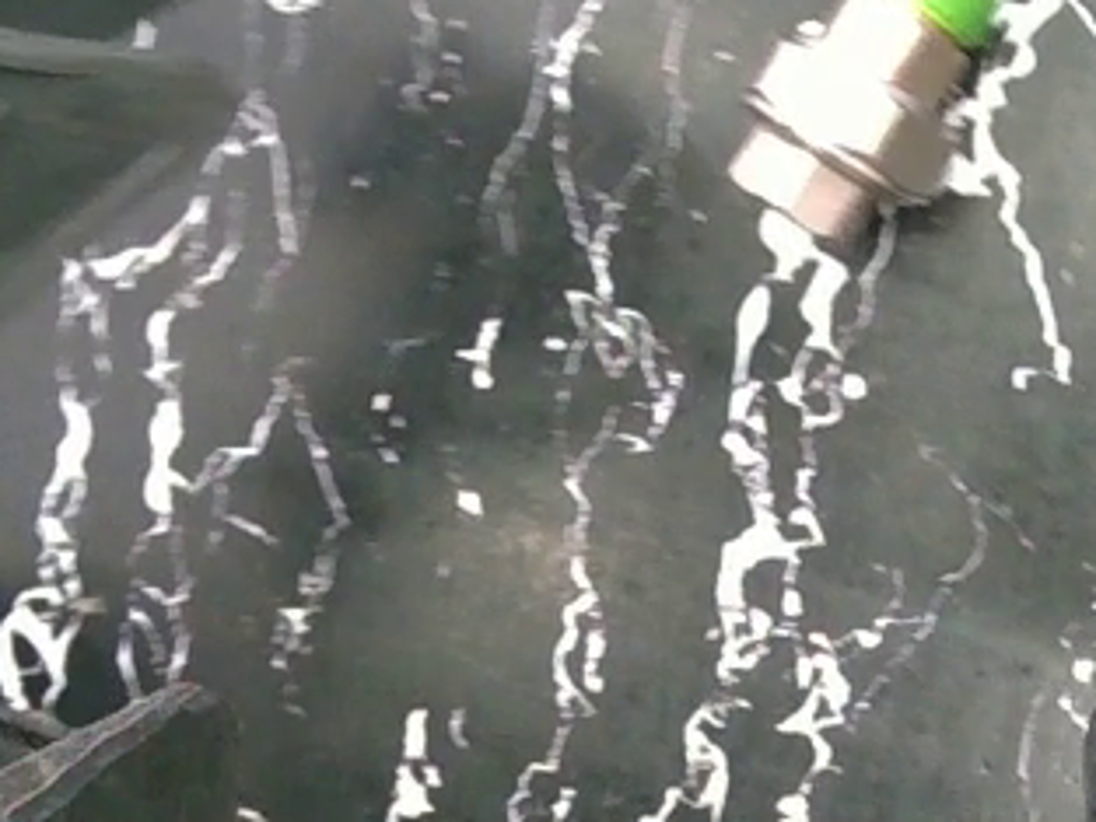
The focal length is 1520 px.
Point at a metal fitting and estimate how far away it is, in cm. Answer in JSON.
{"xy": [845, 148], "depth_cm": 27.4}
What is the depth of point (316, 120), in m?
0.37
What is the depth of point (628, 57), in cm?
32.8
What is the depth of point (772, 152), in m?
0.28
